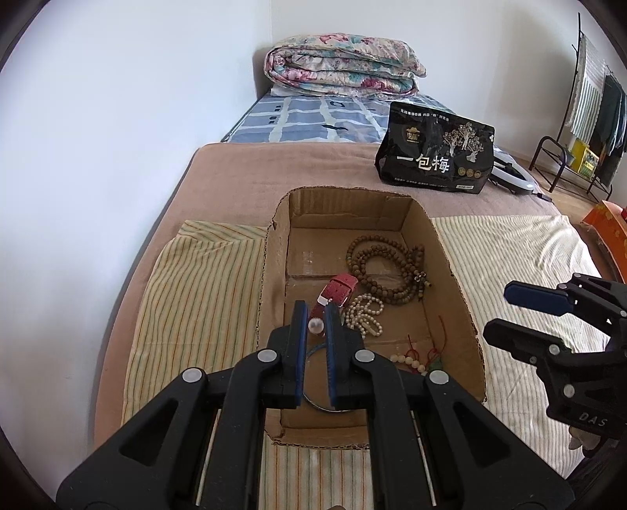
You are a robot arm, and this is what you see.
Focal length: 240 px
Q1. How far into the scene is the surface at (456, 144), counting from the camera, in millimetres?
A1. approximately 365 millimetres

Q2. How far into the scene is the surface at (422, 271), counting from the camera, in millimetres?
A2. approximately 261 millimetres

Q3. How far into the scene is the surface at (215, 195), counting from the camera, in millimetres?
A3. approximately 379 millimetres

